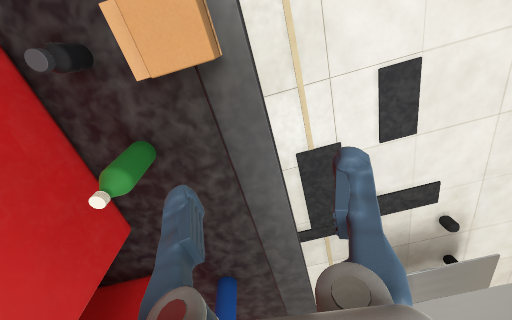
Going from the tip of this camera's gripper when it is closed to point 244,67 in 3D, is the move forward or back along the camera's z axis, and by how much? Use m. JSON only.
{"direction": "forward", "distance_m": 0.403}

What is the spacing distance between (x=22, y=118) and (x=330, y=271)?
2.378ft

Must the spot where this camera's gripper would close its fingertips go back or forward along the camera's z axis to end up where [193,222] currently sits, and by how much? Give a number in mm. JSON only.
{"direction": "back", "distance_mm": 21}

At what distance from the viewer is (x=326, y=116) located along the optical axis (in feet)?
5.254

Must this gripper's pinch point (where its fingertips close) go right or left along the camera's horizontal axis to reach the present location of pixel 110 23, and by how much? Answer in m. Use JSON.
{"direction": "left", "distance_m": 0.252}

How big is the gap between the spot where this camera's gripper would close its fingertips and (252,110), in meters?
0.471

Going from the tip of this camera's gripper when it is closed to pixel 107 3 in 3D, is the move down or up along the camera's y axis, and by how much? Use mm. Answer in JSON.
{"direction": "up", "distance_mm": 270}

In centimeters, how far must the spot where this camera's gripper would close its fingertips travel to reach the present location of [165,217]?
5.2

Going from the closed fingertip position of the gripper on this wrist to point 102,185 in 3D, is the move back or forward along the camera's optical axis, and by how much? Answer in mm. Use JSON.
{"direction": "forward", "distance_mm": 355}

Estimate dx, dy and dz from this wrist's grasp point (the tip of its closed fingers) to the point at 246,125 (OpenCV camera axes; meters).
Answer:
(-0.029, -0.103, 0.468)

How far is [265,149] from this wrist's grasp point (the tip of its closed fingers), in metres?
0.505

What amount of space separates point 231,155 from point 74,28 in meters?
0.465

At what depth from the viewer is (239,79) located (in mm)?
536

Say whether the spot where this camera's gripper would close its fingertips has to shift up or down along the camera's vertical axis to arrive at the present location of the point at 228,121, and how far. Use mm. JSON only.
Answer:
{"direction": "up", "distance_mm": 112}

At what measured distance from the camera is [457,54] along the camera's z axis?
145.6 cm

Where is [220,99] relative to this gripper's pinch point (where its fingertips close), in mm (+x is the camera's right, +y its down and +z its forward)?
(-92, -162, 433)

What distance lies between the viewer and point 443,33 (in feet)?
4.575

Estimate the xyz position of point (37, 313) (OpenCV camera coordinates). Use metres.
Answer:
(-0.432, 0.304, 0.444)

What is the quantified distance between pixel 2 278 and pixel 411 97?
6.626 feet

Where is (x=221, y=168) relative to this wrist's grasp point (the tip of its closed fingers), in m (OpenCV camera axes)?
(-0.112, 0.014, 0.580)
